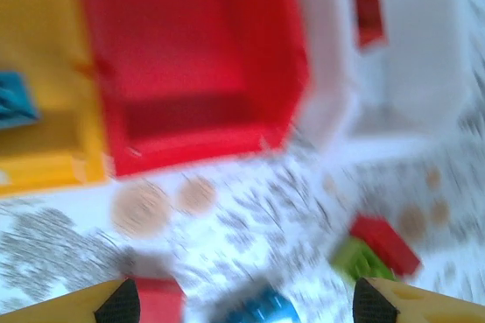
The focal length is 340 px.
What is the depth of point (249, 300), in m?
0.272
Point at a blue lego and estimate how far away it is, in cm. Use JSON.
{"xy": [266, 316], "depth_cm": 24.7}
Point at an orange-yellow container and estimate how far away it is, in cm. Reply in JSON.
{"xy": [21, 24], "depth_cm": 21.4}
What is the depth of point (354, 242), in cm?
29.5
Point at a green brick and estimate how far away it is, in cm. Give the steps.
Position in the image: (355, 262)
Edges: (349, 281), (375, 256)
Size in pixels = √((375 - 349)² + (281 - 256)²) = 36 px
Physical size ≈ 3.1 cm
Distance from the camera = focal length × physical size / size in pixels = 340 × 3.1 / 36 = 29.3 cm
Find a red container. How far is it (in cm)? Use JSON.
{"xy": [200, 58], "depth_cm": 25.6}
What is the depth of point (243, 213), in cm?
27.2
